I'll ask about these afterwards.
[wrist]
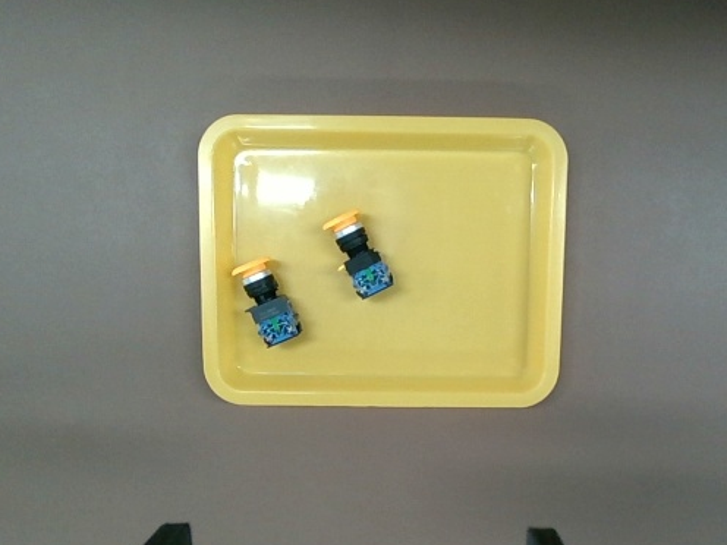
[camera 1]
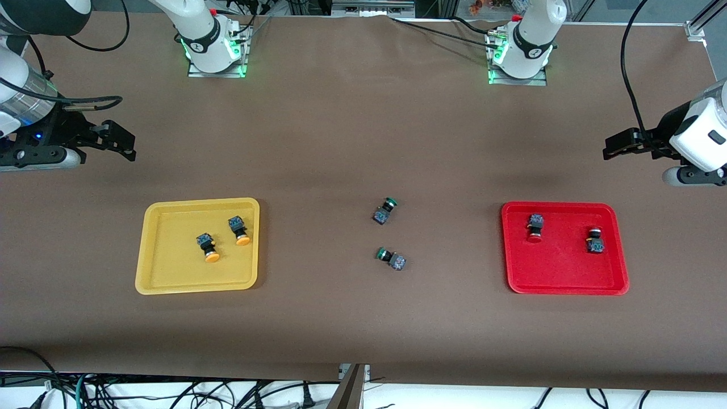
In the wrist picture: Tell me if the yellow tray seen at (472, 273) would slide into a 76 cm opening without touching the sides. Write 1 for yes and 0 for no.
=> 1
